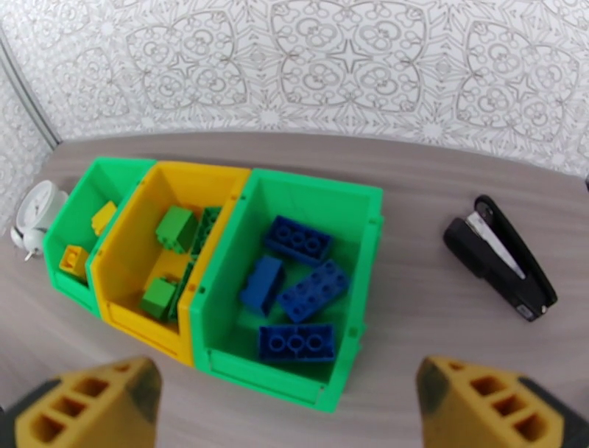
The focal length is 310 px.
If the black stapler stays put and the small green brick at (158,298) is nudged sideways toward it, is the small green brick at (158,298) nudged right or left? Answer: Right.
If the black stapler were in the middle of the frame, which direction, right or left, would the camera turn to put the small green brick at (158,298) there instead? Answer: Left.
